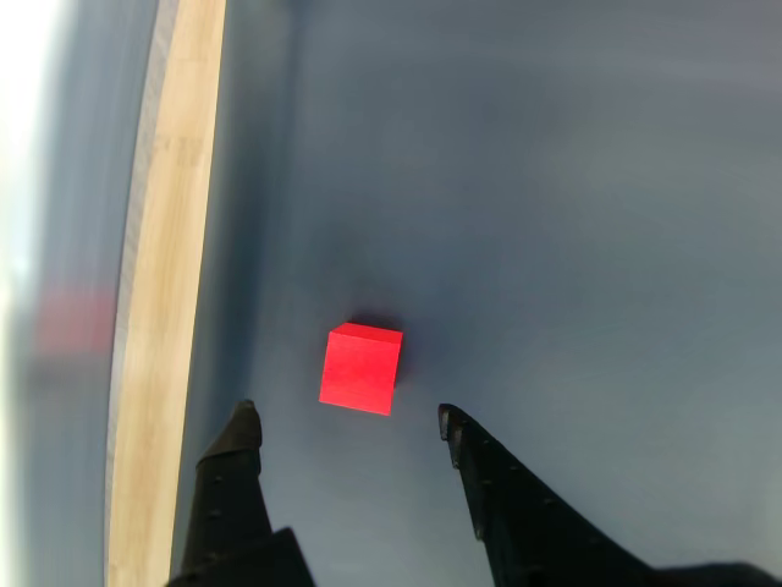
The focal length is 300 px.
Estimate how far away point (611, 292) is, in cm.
17.2
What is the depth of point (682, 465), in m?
0.180
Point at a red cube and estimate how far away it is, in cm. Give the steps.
Position in the image: (361, 368)
Opposite edges: (324, 361), (396, 373)
Apparent span = √((396 - 324)² + (373 - 361)²) = 73 px
Physical span ≈ 3.5 cm
Depth = focal length × physical span / apparent span = 300 × 3.5 / 73 = 14.4 cm
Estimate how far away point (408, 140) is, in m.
0.171
